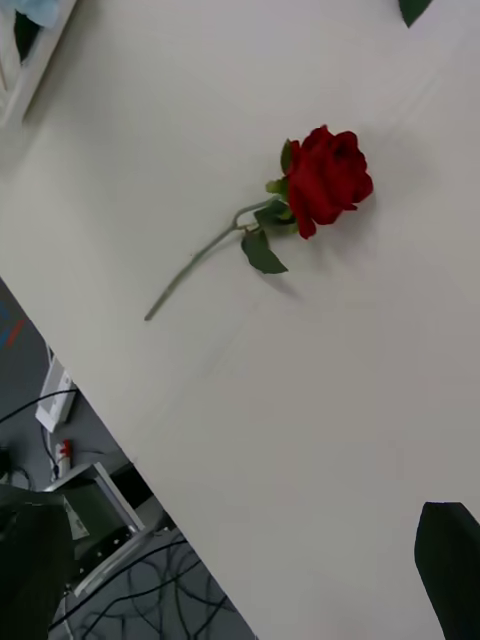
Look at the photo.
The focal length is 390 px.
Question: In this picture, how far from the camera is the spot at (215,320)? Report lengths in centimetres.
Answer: The camera sees the spot at (215,320) at a depth of 44.1 cm.

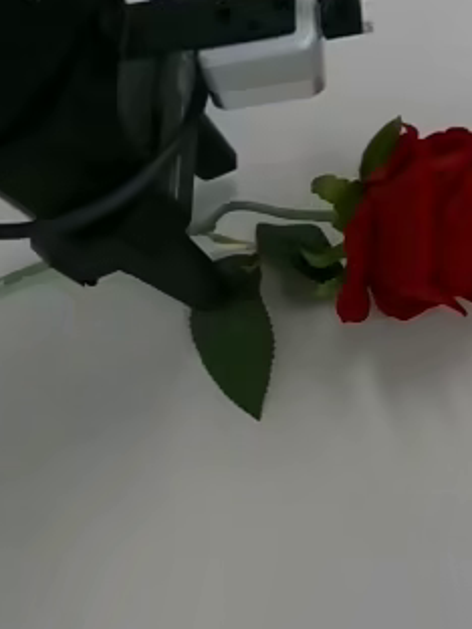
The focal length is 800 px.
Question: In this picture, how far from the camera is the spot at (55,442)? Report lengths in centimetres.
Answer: The camera sees the spot at (55,442) at a depth of 37.2 cm.

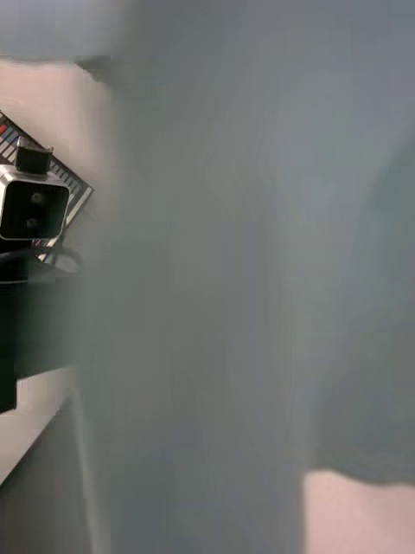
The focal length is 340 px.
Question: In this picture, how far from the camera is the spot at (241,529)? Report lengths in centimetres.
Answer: The camera sees the spot at (241,529) at a depth of 33.8 cm.

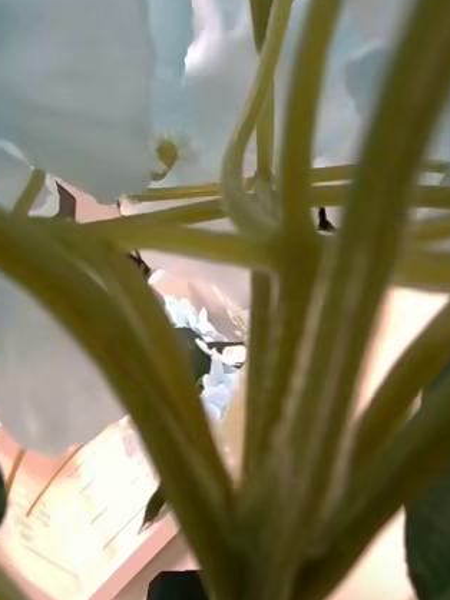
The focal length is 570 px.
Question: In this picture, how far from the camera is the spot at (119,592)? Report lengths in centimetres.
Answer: The camera sees the spot at (119,592) at a depth of 53.2 cm.

